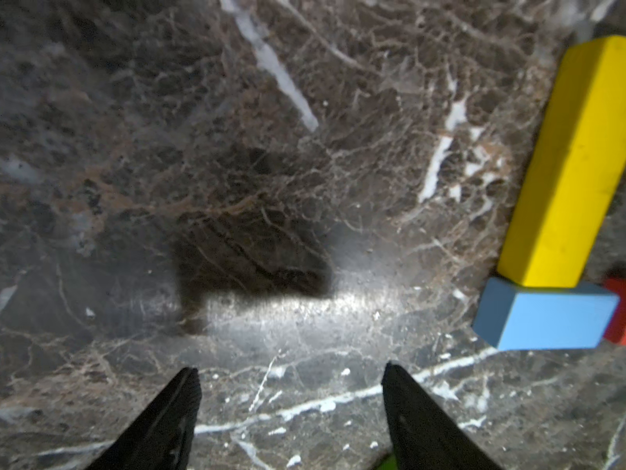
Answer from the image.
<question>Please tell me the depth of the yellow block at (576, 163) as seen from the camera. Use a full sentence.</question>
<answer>The z-distance from the camera to the yellow block at (576, 163) is 11.0 cm.</answer>
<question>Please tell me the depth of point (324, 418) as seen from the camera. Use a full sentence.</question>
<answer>The z-distance from the camera to point (324, 418) is 13.7 cm.</answer>
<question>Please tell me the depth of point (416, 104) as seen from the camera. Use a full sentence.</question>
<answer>The z-distance from the camera to point (416, 104) is 10.2 cm.</answer>
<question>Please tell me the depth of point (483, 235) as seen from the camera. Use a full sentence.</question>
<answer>The z-distance from the camera to point (483, 235) is 12.7 cm.</answer>
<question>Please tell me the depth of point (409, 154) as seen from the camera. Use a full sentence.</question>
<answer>The z-distance from the camera to point (409, 154) is 10.7 cm.</answer>
